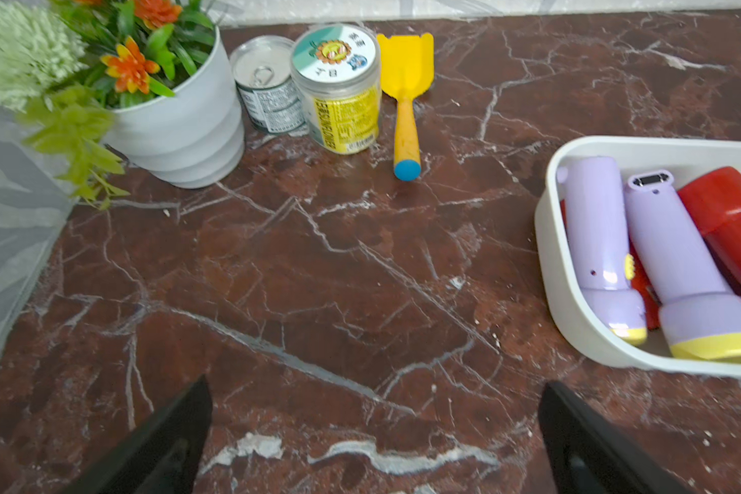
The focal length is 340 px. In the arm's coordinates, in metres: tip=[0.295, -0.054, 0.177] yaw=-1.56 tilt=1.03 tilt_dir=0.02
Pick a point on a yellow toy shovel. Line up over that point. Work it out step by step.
Yellow toy shovel: at (407, 51)
Going straight down, the gripper lands at: (376, 421)
Gap right in the picture: about 0.039 m
Gap up in the picture: about 0.353 m
Picture right, in the arm's axes = (cos(yaw), sin(yaw)) = (cos(-1.56), sin(-1.56)) = (0.011, -1.000)
Picture up, in the arm's axes = (-sin(yaw), cos(yaw)) = (1.000, 0.011)
Move = gap right * picture right + gap up * picture up = 0.039 * (0.011, -1.000) + 0.353 * (1.000, 0.011) = (0.353, -0.035) m
Goal = tip + move = (0.295, -0.054) + (0.353, -0.035) = (0.648, -0.089) m
Length of the move = sqrt(0.353^2 + (-0.035)^2) = 0.355 m
Already lined up (within 0.02 m)? 0.355 >= 0.02, so no
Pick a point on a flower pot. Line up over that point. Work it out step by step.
Flower pot: at (181, 134)
Going straight down, the gripper lands at: (376, 421)
Gap right in the picture: about -0.153 m
Gap up in the picture: about 0.181 m
Picture right, in the arm's axes = (cos(yaw), sin(yaw)) = (cos(-1.56), sin(-1.56)) = (0.011, -1.000)
Picture up, in the arm's axes = (-sin(yaw), cos(yaw)) = (1.000, 0.011)
Move = gap right * picture right + gap up * picture up = -0.153 * (0.011, -1.000) + 0.181 * (1.000, 0.011) = (0.179, 0.155) m
Goal = tip + move = (0.295, -0.054) + (0.179, 0.155) = (0.474, 0.101) m
Length of the move = sqrt(0.179^2 + 0.155^2) = 0.237 m
Already lined up (within 0.02 m)? 0.237 >= 0.02, so no
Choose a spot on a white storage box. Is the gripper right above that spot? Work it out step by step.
White storage box: at (691, 157)
Going straight down, the gripper lands at: (376, 421)
Gap right in the picture: about 0.258 m
Gap up in the picture: about 0.171 m
Picture right, in the arm's axes = (cos(yaw), sin(yaw)) = (cos(-1.56), sin(-1.56)) = (0.011, -1.000)
Picture up, in the arm's axes = (-sin(yaw), cos(yaw)) = (1.000, 0.011)
Move = gap right * picture right + gap up * picture up = 0.258 * (0.011, -1.000) + 0.171 * (1.000, 0.011) = (0.174, -0.256) m
Goal = tip + move = (0.295, -0.054) + (0.174, -0.256) = (0.469, -0.310) m
Length of the move = sqrt(0.174^2 + (-0.256)^2) = 0.310 m
Lined up (within 0.02 m)? 0.310 >= 0.02, so no
